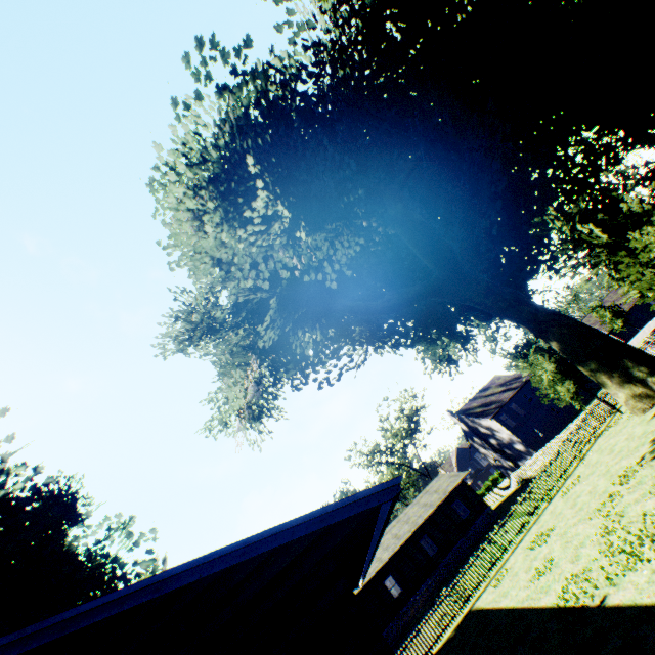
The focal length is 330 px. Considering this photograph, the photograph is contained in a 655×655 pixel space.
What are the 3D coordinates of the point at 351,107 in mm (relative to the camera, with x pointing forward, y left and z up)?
(17156, -1260, 11500)

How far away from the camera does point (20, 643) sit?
3623 mm

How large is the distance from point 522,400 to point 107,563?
162 ft

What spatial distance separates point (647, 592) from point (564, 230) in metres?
9.88

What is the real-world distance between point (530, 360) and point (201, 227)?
23.9m

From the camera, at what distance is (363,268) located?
27516mm

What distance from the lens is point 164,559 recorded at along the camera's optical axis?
24547mm

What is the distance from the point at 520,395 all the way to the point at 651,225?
145 feet

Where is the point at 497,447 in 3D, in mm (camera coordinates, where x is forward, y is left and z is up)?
(47750, -24845, -17533)

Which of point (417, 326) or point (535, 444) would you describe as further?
point (535, 444)

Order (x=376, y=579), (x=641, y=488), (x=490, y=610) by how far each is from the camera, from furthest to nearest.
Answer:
(x=376, y=579)
(x=490, y=610)
(x=641, y=488)

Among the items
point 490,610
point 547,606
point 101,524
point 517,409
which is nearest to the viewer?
point 547,606

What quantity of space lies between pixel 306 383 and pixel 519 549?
53.6ft

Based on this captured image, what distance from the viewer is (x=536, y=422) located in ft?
147

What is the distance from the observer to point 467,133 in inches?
727

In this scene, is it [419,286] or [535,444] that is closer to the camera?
[419,286]

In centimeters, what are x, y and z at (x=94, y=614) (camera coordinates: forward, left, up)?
(375, 266, -329)

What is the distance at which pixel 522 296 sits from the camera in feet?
72.2

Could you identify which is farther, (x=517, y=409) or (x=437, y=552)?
(x=517, y=409)

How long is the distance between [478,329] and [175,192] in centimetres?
3377

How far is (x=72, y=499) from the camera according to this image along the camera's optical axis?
53.5 ft

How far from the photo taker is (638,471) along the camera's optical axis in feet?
41.9

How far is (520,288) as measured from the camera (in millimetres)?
29422
